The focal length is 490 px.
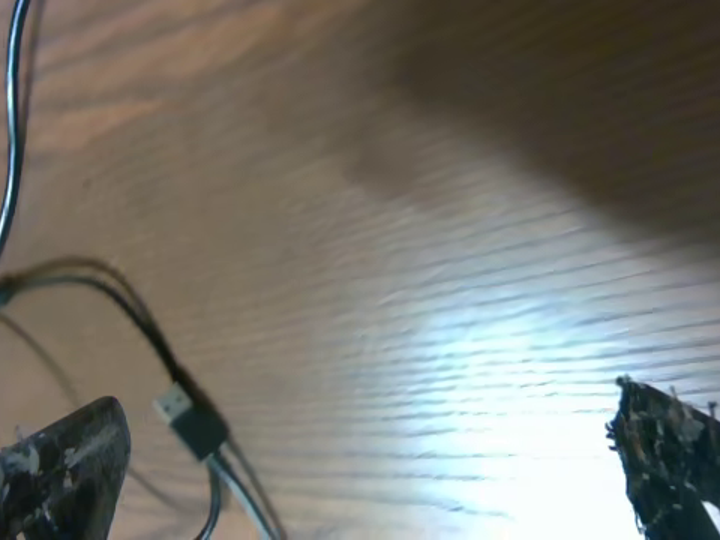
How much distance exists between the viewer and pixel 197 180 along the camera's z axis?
18.4 centimetres

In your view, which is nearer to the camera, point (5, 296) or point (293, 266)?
point (293, 266)

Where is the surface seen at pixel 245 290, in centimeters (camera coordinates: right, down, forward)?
(-4.4, 0.8, 18.6)

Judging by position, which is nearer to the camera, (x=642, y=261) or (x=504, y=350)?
(x=642, y=261)

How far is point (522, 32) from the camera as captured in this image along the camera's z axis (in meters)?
0.130

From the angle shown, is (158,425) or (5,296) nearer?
(158,425)

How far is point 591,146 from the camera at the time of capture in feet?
0.426

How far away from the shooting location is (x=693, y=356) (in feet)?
0.431

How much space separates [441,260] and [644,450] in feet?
0.265

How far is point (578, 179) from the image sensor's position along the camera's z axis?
0.133 metres

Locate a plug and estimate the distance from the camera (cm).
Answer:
(192, 420), 20.1 cm

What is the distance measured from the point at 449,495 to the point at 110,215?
0.575 ft

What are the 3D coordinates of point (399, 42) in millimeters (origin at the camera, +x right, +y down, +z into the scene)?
(12, -67, 143)

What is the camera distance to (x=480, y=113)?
0.139 m

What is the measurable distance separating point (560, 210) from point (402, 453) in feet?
0.329

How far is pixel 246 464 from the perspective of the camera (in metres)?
0.208

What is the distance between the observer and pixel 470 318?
0.154 m

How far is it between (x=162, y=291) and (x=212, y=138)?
69 millimetres
